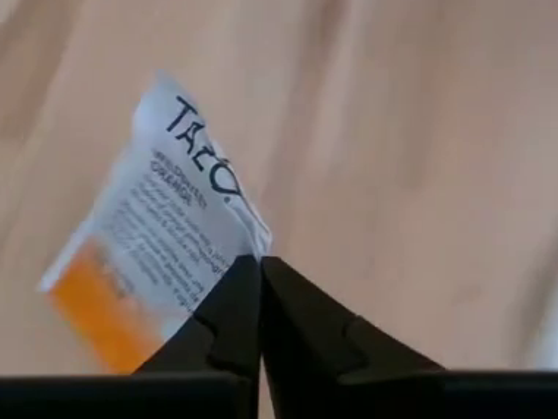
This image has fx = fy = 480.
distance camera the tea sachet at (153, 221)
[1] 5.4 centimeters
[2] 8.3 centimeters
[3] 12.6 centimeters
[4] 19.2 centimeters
[3]

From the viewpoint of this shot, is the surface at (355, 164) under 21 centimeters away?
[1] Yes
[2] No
[1]

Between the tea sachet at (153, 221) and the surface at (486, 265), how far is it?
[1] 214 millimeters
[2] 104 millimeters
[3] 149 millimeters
[2]

